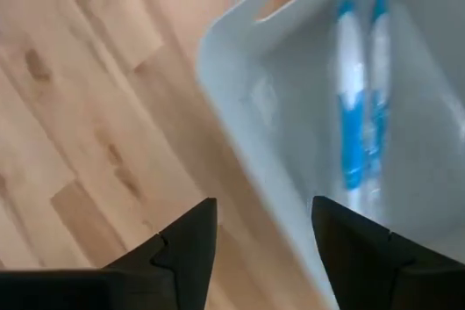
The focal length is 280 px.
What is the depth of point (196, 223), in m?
0.080
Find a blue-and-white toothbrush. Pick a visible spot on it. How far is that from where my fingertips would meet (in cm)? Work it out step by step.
Where the fingertips would meet: pixel (269, 205), depth ≈ 10.9 cm
Blue-and-white toothbrush: pixel (351, 75), depth ≈ 17.1 cm
Ahead = object depth - fingertip depth = 17.1 - 10.9 = 6.2 cm
Right of the fingertips ≈ 5.5 cm
Down from the fingertips ≈ -6.8 cm
Distance = sqrt(ahead^2 + right^2 + down^2) = sqrt(6.2^2 + 5.5^2 + (-6.8)^2) = 10.7 cm
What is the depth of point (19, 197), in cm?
26.6
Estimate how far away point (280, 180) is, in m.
0.210
